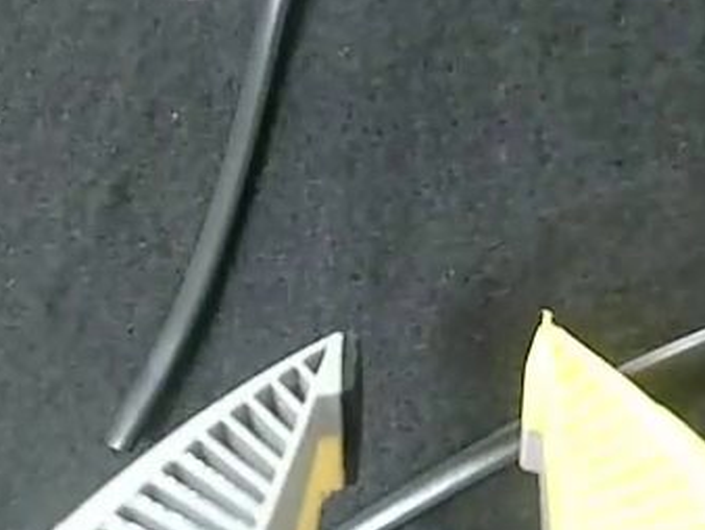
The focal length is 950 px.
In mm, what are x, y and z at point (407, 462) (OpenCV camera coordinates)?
(8, 29, 140)

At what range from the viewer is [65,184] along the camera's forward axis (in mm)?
160

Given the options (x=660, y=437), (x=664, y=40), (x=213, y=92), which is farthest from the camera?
(x=213, y=92)

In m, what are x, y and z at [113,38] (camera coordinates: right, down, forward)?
(-0.039, -0.037, 0.157)

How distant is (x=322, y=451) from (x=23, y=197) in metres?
0.08

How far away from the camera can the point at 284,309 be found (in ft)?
0.48

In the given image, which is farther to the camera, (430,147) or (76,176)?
(76,176)

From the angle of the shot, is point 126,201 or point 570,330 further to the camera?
point 126,201

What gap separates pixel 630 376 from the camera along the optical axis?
128mm

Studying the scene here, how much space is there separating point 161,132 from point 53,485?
6.1 cm

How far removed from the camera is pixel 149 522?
9.4cm

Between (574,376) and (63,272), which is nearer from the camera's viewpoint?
(574,376)

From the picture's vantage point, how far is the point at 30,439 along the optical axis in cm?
16.4

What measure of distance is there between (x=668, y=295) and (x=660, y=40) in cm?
3.4

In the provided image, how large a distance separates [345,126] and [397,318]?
0.03 metres

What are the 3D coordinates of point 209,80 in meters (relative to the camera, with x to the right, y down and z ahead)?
(-0.023, -0.029, 0.151)

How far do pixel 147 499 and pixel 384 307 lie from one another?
0.05 metres

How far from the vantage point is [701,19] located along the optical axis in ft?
0.41

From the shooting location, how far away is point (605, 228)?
12.9cm

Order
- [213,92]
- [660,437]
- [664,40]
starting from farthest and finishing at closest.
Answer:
[213,92]
[664,40]
[660,437]

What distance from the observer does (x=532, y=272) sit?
0.13 meters

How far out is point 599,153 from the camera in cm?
12.9
